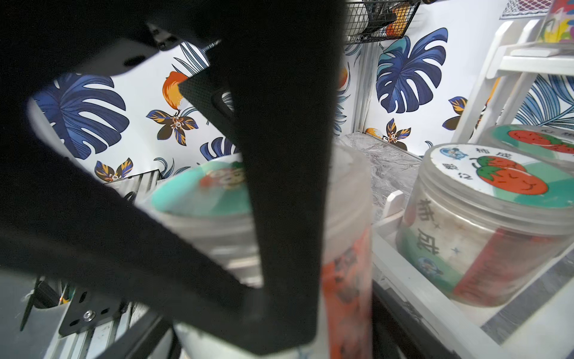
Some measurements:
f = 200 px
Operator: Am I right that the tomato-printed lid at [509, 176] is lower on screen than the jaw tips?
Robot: No.
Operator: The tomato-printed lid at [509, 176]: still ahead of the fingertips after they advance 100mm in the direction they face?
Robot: No.
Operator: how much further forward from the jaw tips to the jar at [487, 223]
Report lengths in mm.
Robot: 33mm.
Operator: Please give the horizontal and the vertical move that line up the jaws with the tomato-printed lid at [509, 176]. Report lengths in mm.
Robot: Right: 148mm; up: 30mm.
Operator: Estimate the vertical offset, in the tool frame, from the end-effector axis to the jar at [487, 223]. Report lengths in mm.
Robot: Up: 11mm.
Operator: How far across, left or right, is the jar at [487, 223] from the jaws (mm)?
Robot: Right: 124mm.
